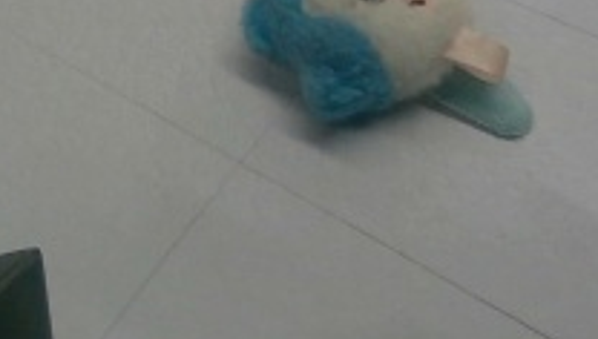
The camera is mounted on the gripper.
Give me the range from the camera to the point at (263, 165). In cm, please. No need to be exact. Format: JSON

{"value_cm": 18}

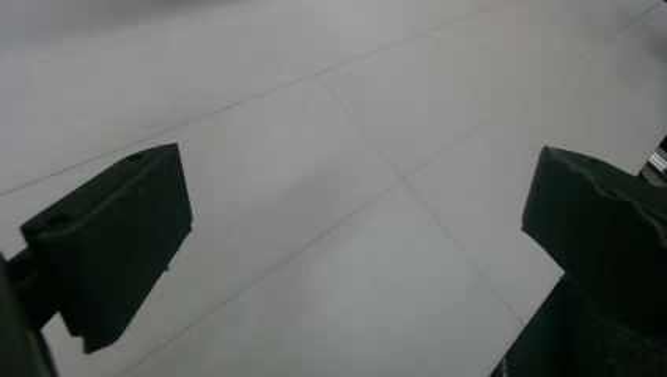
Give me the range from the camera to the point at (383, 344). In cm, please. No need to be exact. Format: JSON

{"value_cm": 17}

